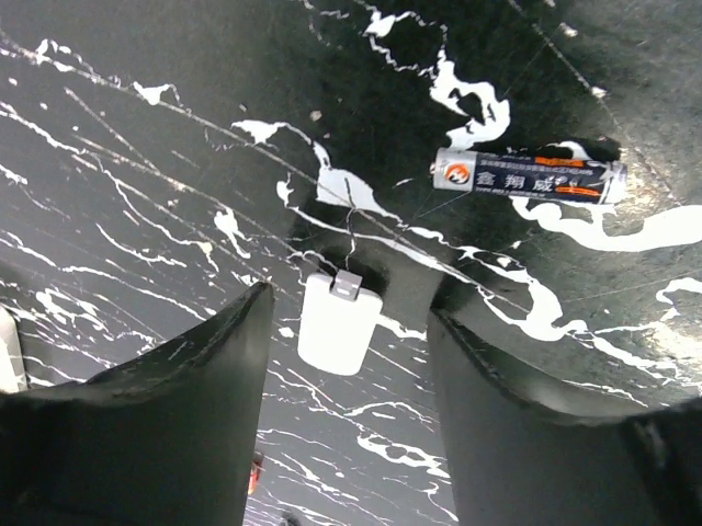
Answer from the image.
the dark battery at pixel [530, 176] camera range: 9.8 cm
the cover at pixel [340, 323] camera range: 15.8 cm
the spot at pixel [296, 236] camera range: 14.5 cm
